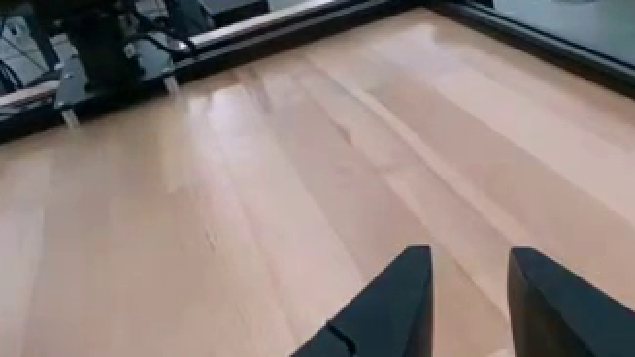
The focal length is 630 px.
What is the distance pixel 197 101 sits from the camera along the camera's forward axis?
0.669 meters

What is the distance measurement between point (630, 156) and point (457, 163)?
11.5 cm

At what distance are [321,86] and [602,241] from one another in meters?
0.356

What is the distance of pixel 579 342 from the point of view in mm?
69

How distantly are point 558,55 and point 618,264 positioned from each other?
27.3cm

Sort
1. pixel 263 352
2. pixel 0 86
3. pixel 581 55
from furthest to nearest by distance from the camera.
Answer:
1. pixel 0 86
2. pixel 581 55
3. pixel 263 352

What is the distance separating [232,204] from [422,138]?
5.83 inches

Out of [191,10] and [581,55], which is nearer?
[581,55]

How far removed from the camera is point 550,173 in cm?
38.6

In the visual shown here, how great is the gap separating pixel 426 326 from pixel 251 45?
687mm

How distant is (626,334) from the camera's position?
0.222 ft

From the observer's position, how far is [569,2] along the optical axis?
123.64 inches

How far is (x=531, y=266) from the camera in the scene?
0.093 meters

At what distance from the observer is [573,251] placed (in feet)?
1.052

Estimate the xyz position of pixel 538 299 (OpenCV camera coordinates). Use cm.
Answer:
(3.1, 1.7, 8.4)

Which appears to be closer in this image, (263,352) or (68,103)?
(263,352)

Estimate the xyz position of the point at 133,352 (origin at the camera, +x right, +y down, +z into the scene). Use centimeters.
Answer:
(-9.6, 9.3, 35.7)

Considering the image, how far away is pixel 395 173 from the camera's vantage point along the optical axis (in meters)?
0.440

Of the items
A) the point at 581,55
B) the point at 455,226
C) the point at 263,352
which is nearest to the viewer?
the point at 263,352

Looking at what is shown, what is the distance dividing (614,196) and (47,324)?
343mm

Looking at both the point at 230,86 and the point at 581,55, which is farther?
the point at 230,86

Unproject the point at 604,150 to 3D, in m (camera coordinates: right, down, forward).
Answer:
(0.189, -0.019, 0.391)

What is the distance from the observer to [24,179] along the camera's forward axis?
61.2 centimetres
